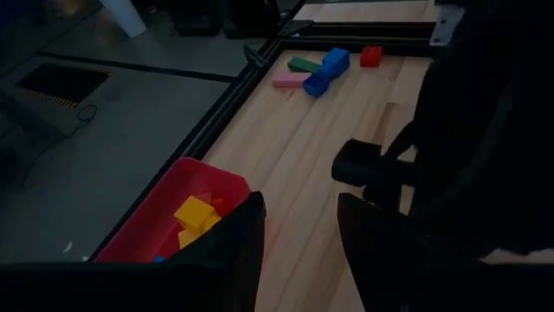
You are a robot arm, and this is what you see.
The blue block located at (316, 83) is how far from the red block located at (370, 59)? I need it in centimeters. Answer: 10.6
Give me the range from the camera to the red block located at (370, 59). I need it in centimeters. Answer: 48.7
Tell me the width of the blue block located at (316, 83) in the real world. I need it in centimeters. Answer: 4.1
